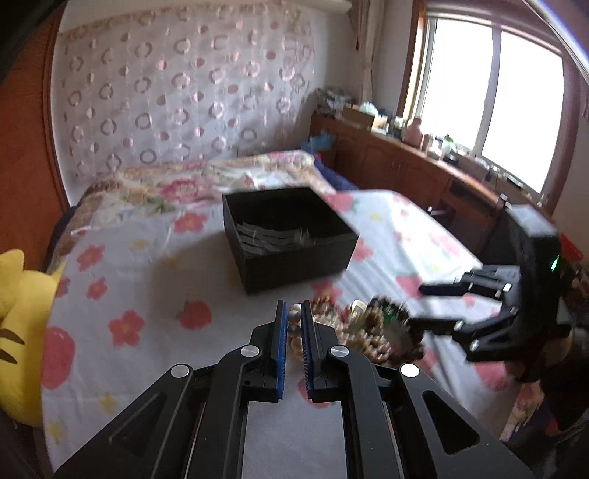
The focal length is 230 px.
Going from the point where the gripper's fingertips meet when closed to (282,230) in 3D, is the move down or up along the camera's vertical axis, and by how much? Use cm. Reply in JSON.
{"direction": "up", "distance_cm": 6.2}

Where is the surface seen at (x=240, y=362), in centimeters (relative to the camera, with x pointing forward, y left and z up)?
(7.1, 1.9, -3.9)

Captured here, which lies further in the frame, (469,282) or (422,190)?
(422,190)

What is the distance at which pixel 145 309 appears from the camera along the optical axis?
7.49 inches

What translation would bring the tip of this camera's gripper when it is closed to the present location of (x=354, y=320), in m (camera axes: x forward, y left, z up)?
(0.075, -0.058, -0.032)

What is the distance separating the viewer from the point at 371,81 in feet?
5.203

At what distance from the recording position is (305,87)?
1722mm

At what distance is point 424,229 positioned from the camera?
1.253ft

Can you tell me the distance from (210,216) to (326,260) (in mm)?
192

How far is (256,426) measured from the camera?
131 millimetres

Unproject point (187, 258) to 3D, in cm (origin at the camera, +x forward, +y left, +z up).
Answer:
(25.4, 13.0, -0.9)

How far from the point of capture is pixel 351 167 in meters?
1.741

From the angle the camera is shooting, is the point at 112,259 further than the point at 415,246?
No

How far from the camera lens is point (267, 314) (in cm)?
21.2

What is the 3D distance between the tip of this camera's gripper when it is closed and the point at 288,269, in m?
0.095

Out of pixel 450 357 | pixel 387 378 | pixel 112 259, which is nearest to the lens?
pixel 387 378

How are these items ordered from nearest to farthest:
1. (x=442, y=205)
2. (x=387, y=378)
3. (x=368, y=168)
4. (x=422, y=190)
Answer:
1. (x=387, y=378)
2. (x=442, y=205)
3. (x=422, y=190)
4. (x=368, y=168)

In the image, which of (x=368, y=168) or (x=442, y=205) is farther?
(x=368, y=168)

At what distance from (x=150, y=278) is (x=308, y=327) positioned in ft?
0.705

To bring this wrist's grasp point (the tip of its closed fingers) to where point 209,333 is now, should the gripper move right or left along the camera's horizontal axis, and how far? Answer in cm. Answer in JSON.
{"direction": "left", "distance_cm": 7.7}

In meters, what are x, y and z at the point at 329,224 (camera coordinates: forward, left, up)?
(0.283, -0.044, 0.033)

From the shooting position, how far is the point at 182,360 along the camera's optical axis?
16.2cm

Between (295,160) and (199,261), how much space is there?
3.798ft

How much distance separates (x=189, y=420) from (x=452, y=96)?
2141mm

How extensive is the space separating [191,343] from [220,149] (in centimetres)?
198.8

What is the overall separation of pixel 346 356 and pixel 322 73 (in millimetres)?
2409

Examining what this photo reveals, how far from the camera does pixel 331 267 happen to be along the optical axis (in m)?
0.254
